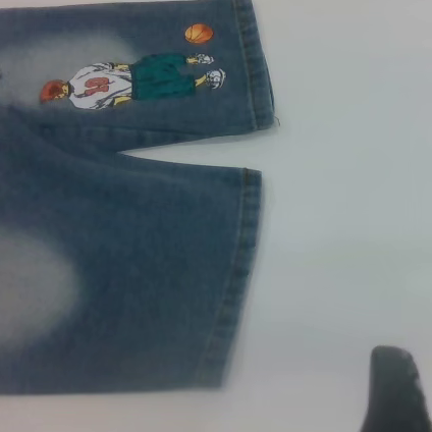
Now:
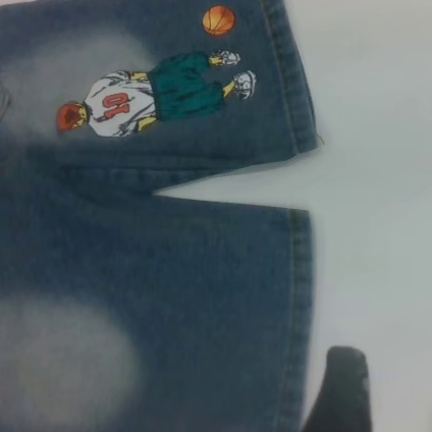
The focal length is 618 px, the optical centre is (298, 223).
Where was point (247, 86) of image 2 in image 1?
[217, 79]
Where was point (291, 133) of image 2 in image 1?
[252, 112]
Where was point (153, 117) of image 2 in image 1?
[128, 97]
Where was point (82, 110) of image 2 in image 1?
[65, 87]
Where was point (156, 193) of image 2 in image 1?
[121, 152]
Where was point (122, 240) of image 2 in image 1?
[83, 185]
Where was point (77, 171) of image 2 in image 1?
[51, 130]
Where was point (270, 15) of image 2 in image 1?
[244, 32]
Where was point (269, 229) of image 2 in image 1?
[222, 185]
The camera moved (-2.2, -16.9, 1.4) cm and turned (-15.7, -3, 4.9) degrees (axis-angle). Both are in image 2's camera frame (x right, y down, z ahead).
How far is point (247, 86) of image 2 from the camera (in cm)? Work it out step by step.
Match in image 1: (217, 79)
Lens distortion: small
Without the rotation = (217, 79) rotated by (15.7, 3, -4.9) degrees = (222, -108)
Disparity in y = -108 - 86 = -194 px
Pixels from centre = -108 - 223 = -331 px
Depth = (focal length * move down - pixels from centre * move ahead) / disparity = (618 * (-16.9) - (-331) * 1.4) / (-194) = (-10444.2 - (-463.4)) / (-194) = -9980.8 / (-194) = 51.4 cm
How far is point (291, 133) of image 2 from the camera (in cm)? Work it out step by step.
Match in image 1: (252, 112)
Lens distortion: small
Without the rotation = (252, 112) rotated by (15.7, 3, -4.9) degrees = (264, -72)
Disparity in y = -72 - 133 = -205 px
Pixels from centre = -72 - 223 = -295 px
Depth = (focal length * move down - pixels from centre * move ahead) / disparity = (618 * (-16.9) - (-295) * 1.4) / (-205) = (-10444.2 - (-413)) / (-205) = -10031.2 / (-205) = 48.9 cm
